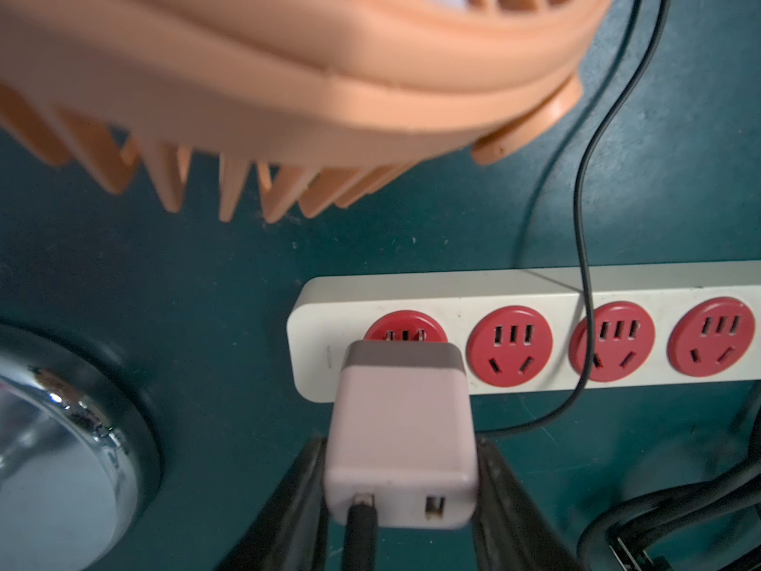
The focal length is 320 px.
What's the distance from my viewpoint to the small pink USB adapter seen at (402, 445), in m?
0.080 metres
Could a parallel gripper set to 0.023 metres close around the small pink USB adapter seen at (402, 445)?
no
